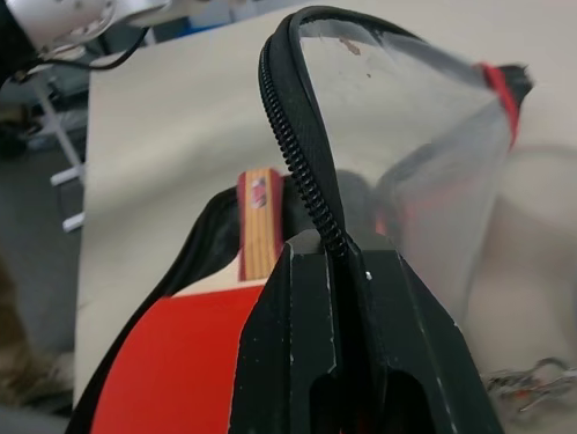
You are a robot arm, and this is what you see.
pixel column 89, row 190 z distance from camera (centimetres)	37
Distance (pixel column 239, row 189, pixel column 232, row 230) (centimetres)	3
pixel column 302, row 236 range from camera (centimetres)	8
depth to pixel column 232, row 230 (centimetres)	28
